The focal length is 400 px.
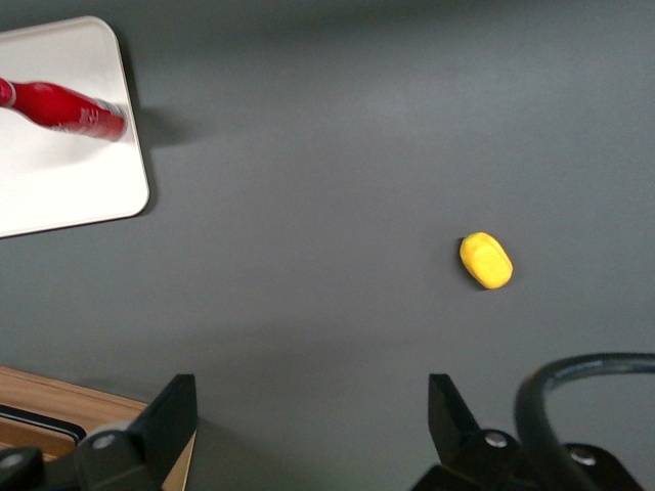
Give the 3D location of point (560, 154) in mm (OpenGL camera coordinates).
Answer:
(307, 123, -527)

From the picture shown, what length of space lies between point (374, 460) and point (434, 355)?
0.191 metres

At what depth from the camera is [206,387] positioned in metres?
0.597

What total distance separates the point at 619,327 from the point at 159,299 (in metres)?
0.666

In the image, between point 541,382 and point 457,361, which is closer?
point 541,382

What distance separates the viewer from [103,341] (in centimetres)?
59.5

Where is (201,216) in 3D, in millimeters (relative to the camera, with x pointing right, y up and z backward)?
(-187, 42, -563)

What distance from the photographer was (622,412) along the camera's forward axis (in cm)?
57.1

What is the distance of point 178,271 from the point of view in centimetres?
57.5

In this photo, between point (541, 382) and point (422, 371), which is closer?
point (541, 382)

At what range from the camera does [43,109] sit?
1.382ft

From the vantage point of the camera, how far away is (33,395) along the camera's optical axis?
561mm

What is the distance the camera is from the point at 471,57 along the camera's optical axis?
0.517m

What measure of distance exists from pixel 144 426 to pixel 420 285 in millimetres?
485

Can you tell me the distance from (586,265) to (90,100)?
0.687 m

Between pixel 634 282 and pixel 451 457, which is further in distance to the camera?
pixel 634 282

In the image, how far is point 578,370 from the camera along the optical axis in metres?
0.142
